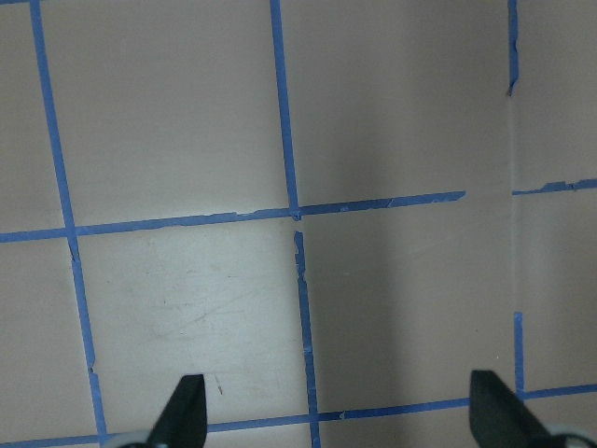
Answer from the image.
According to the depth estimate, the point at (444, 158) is 465 millimetres from the camera.
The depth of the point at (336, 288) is 479 millimetres.
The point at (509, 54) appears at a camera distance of 454 millimetres.
